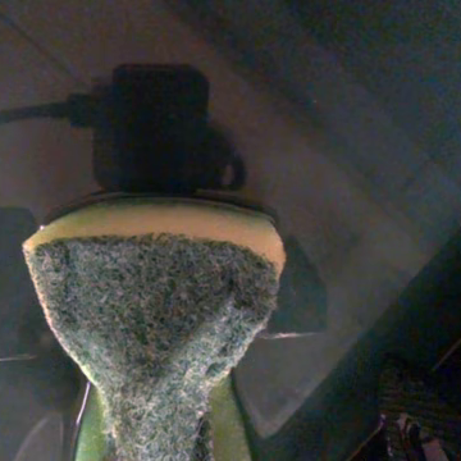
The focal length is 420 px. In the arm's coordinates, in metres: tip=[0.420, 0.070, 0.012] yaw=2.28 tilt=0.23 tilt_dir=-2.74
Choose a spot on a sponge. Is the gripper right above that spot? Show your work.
Sponge: pixel (153, 319)
Where the gripper would land: (170, 378)
Error right in the picture ≈ -0.004 m
Error up in the picture ≈ 0.020 m
Picture right, in the arm's axes = (cos(yaw), sin(yaw)) = (cos(2.28), sin(2.28)) = (-0.651, 0.759)
Picture up, in the arm's axes = (-sin(yaw), cos(yaw)) = (-0.759, -0.651)
Move = error right × picture right + error up × picture up = -0.004 × (-0.651, 0.759) + 0.020 × (-0.759, -0.651) = (-0.013, -0.016) m
New position = tip + move = (0.420, 0.070) + (-0.013, -0.016) = (0.407, 0.054) m
Length of the move = √((-0.013)² + (-0.016)²) = 0.021 m
Lined up (within 0.02 m)? 0.021 ≥ 0.02, so no
